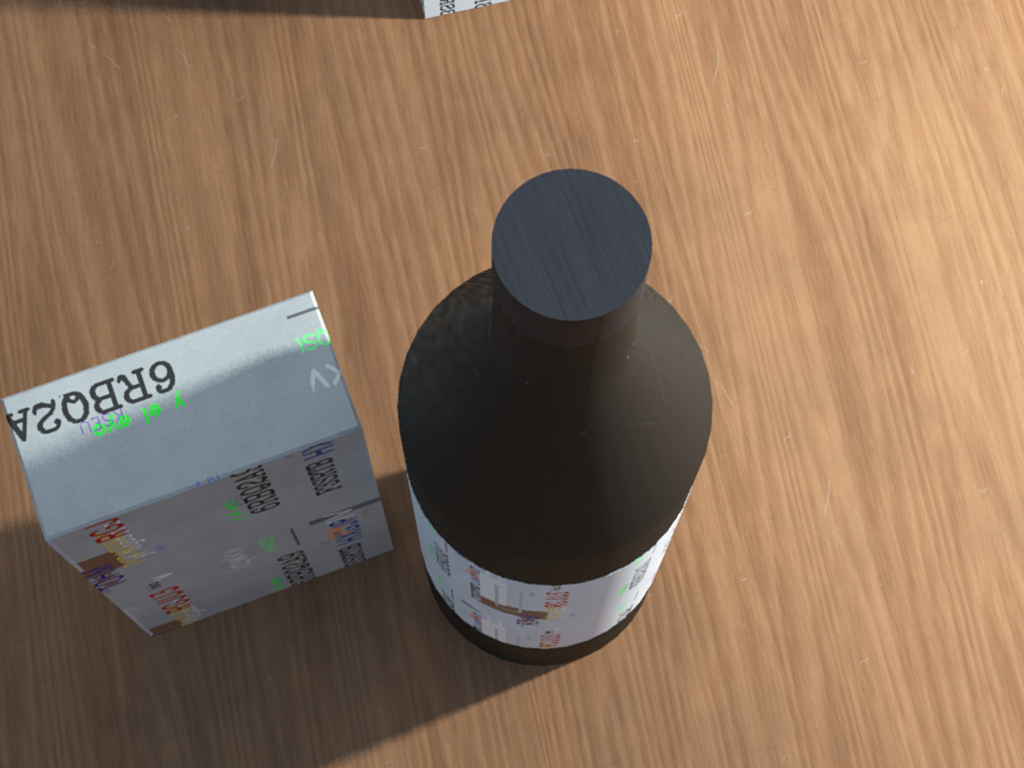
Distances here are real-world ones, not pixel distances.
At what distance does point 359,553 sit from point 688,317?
0.138 metres

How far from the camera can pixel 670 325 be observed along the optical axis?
47.6 cm

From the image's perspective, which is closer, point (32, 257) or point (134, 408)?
point (134, 408)

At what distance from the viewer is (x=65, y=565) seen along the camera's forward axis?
666 mm

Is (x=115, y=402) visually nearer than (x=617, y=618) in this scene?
Yes

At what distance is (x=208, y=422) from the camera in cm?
51.2

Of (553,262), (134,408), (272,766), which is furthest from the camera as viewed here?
(272,766)

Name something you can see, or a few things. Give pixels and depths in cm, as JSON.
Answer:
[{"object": "bottle", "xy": [552, 426], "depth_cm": 43.9}]

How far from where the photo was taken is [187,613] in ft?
2.114

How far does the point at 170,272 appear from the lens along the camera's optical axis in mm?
693

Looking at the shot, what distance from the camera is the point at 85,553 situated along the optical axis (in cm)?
52.9

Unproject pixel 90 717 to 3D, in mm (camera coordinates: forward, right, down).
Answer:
(652, -135, 107)

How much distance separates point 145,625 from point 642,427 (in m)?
0.244

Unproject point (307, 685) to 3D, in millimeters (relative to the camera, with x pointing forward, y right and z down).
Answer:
(656, -66, 97)

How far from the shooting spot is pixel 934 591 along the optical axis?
66.5 centimetres

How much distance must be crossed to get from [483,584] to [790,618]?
162 mm

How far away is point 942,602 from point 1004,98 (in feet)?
0.594

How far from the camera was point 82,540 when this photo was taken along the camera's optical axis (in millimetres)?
516
